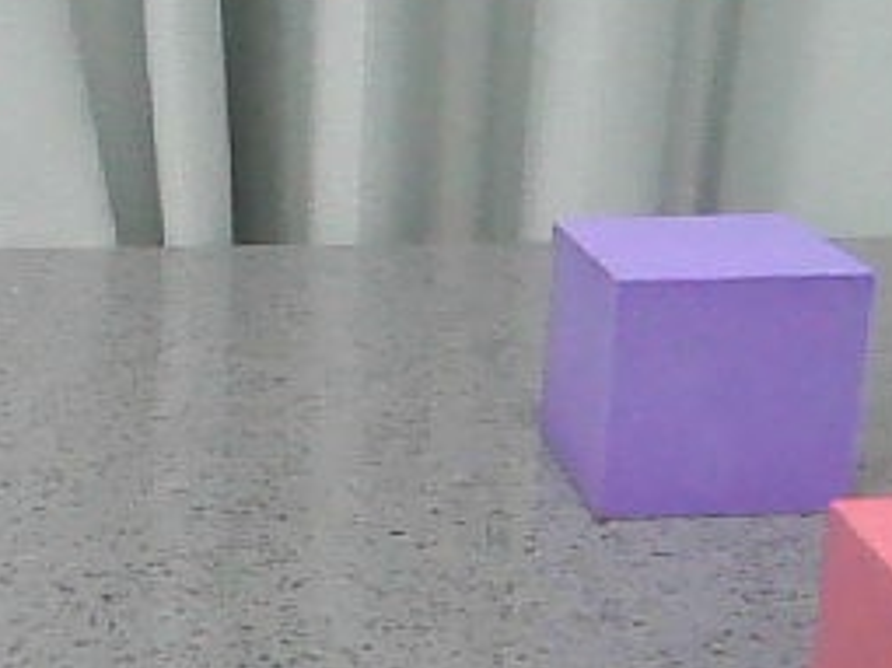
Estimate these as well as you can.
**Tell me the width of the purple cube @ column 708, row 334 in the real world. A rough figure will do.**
3 inches

